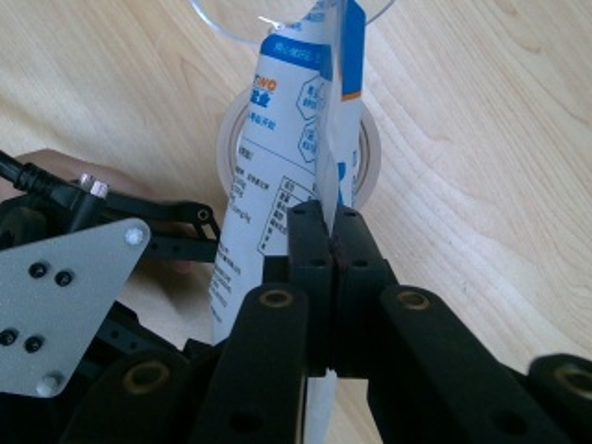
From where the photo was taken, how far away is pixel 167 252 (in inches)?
7.23

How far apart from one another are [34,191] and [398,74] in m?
0.24

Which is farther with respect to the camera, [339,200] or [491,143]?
[491,143]

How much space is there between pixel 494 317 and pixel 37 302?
28.9 cm

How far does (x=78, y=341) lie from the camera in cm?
12.4

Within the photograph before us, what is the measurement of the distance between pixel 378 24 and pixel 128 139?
0.19 meters

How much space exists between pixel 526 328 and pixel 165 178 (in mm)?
283

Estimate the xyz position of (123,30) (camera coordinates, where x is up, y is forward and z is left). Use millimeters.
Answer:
(131, 271, 119)

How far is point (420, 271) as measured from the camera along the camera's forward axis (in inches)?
11.44

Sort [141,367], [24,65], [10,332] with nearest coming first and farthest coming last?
1. [141,367]
2. [10,332]
3. [24,65]

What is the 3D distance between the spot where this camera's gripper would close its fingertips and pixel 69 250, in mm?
75

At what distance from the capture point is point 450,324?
68 mm

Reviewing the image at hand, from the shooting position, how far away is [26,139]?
0.871 feet

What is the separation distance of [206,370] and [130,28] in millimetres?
277

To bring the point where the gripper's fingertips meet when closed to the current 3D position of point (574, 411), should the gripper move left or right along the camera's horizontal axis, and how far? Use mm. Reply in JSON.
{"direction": "right", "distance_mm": 30}

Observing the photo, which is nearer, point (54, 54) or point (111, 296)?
point (111, 296)

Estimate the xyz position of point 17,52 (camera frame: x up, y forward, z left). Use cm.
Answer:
(11.4, 26.5, 18.8)

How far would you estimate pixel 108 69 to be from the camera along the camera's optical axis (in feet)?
0.89

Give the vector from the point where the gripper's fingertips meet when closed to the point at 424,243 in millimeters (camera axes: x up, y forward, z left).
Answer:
(-7, 178, -86)

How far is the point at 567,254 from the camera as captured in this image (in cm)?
30.0

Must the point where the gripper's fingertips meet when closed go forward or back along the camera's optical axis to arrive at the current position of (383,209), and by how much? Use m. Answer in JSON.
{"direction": "forward", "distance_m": 0.176}

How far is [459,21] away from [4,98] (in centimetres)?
32.2

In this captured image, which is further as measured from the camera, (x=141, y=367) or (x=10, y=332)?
(x=10, y=332)

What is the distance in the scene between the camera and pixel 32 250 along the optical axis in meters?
0.11

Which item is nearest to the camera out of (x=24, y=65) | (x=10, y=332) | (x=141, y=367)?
(x=141, y=367)

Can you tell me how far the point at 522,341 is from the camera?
0.30m

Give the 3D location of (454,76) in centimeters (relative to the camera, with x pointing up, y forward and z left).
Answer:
(10.5, 29.2, -11.4)
